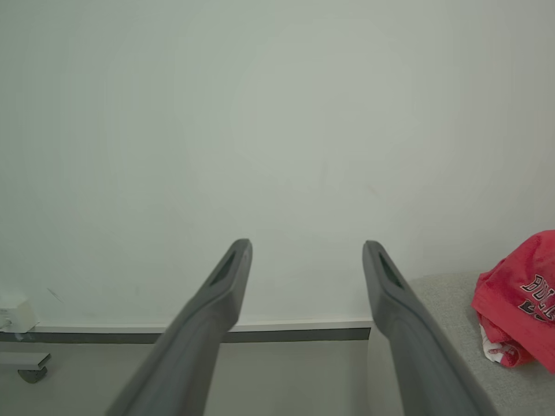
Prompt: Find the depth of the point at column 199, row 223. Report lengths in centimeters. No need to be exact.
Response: About 70 centimeters from the camera.

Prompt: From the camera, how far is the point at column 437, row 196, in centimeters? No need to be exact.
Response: Its depth is about 59 centimeters.

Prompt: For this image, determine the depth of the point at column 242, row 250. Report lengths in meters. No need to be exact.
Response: Approximately 0.10 meters.

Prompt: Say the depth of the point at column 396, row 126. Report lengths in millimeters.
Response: That's 563 millimeters.

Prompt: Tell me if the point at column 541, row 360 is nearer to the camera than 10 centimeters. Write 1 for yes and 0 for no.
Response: 0

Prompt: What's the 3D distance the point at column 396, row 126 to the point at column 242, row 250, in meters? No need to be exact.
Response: Around 0.56 meters.

